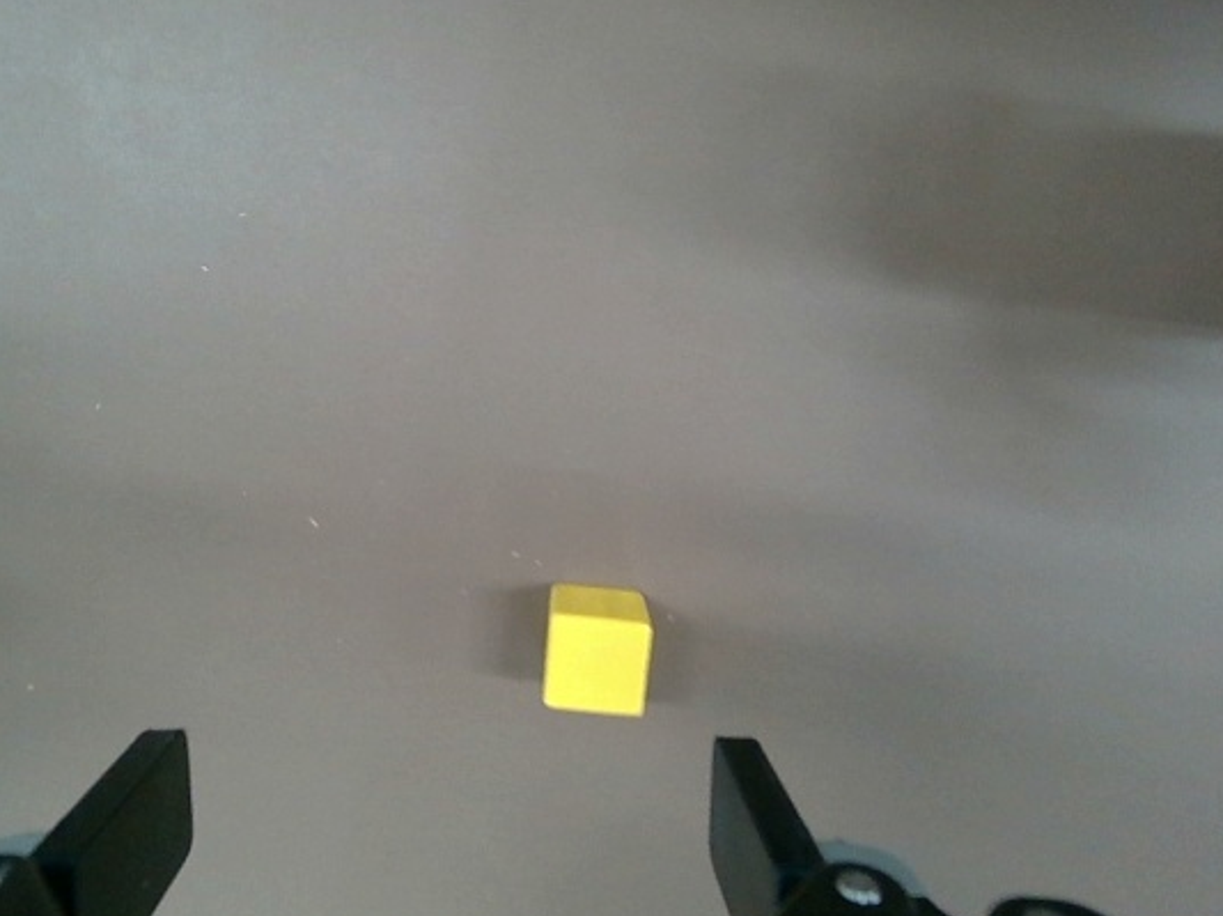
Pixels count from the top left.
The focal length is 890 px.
I'm about to grab the yellow block @ <600, 632>. How wide is it?
Around 2.0 inches across.
